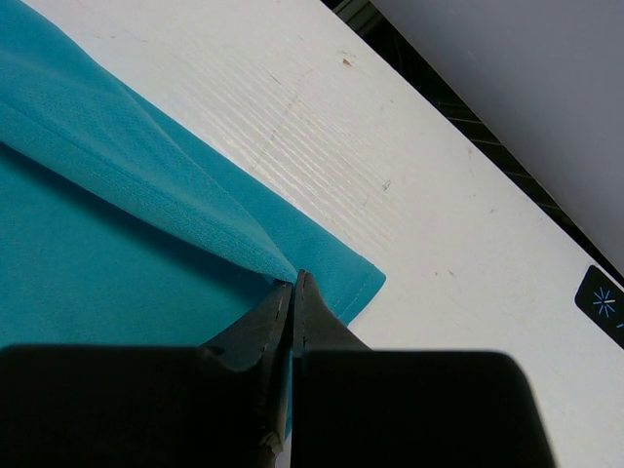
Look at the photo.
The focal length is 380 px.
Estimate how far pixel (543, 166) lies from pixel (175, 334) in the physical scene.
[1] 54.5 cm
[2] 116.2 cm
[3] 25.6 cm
3
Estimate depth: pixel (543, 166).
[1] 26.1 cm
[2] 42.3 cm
1
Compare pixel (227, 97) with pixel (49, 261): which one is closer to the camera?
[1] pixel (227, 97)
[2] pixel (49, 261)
2
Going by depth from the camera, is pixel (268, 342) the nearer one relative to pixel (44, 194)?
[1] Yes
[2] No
1
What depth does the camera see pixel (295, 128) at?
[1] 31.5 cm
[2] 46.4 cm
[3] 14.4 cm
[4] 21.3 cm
4
